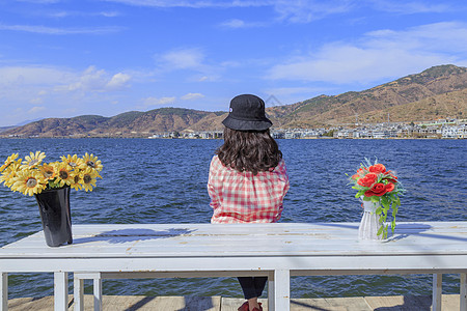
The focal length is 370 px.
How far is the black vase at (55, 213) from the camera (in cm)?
217.8
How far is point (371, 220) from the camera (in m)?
2.305
